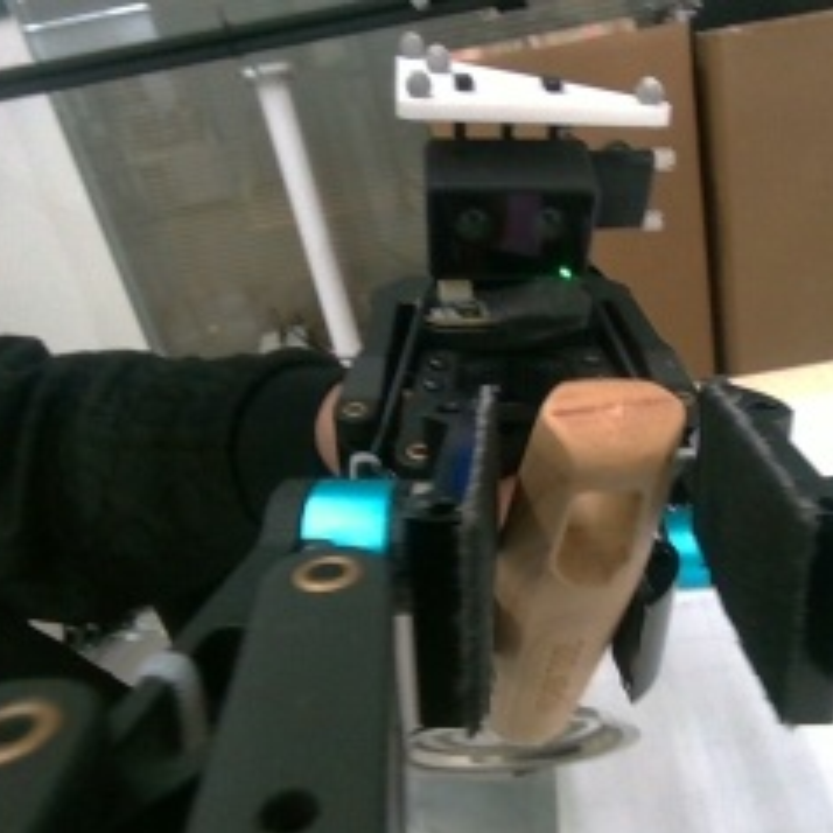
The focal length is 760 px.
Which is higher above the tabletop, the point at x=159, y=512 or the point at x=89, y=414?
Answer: point at x=89, y=414
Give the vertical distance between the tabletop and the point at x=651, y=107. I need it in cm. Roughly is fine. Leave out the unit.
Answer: 23
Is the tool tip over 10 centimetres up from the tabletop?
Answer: yes
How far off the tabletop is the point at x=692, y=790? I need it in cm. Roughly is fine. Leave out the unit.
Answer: 0
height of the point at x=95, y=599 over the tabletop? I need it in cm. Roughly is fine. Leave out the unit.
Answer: 3
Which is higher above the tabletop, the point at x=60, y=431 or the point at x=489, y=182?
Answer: point at x=489, y=182
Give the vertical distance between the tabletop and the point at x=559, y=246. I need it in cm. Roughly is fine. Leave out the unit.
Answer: 20
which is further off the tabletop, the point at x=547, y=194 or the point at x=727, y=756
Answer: point at x=547, y=194
